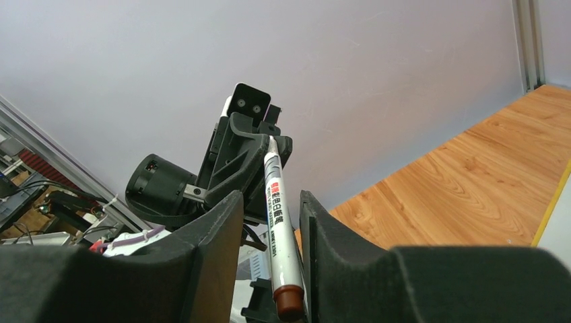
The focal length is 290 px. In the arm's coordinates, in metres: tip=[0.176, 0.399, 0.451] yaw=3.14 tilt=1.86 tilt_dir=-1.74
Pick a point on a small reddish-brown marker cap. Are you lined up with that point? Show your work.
Small reddish-brown marker cap: pixel (288, 294)
Where the gripper would land if lowered vertically: (271, 197)
Error right in the picture ≈ 0.012 m
Error up in the picture ≈ -0.062 m
Picture right, in the arm's axes = (cos(yaw), sin(yaw)) = (cos(3.14), sin(3.14)) = (-1.000, 0.002)
Picture up, in the arm's axes = (-sin(yaw), cos(yaw)) = (-0.002, -1.000)
Move = error right × picture right + error up × picture up = 0.012 × (-1.000, 0.002) + (-0.062) × (-0.002, -1.000) = (-0.012, 0.062) m
Goal = tip + move = (0.176, 0.399) + (-0.012, 0.062) = (0.164, 0.461) m
Length of the move = √((-0.012)² + 0.062²) = 0.063 m
Lined up (within 0.02 m)? 0.063 ≥ 0.02, so no
